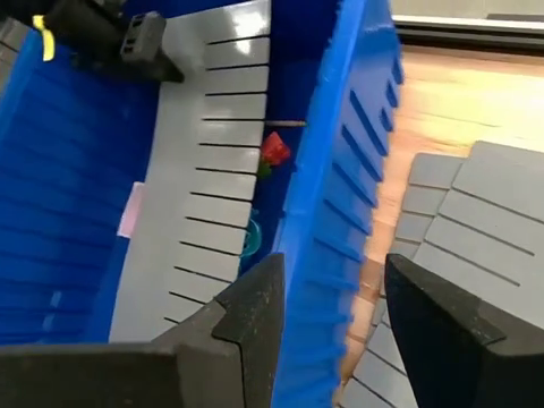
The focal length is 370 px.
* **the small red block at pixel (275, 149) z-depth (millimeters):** 431
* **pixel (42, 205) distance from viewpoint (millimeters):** 432
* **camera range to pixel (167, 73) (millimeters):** 419
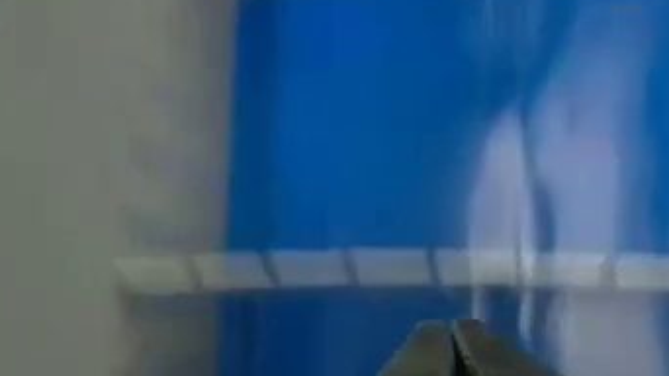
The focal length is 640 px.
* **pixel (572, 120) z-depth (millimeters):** 386
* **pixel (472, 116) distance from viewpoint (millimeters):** 401
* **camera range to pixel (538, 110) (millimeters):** 392
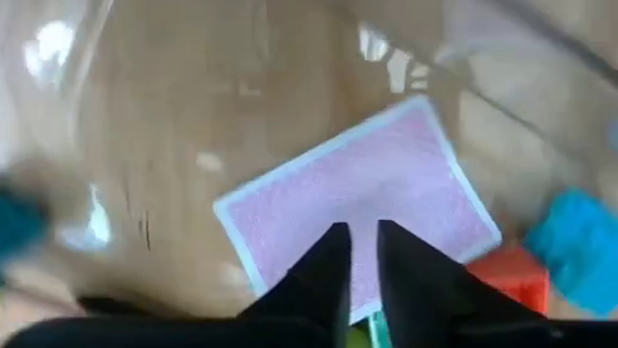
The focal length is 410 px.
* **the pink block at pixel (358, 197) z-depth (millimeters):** 156
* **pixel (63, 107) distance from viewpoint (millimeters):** 146
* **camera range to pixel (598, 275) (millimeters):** 146
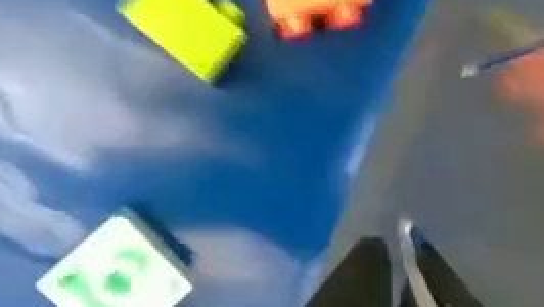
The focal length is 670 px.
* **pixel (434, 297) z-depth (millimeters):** 82
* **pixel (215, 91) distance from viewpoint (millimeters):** 232
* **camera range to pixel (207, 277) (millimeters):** 237
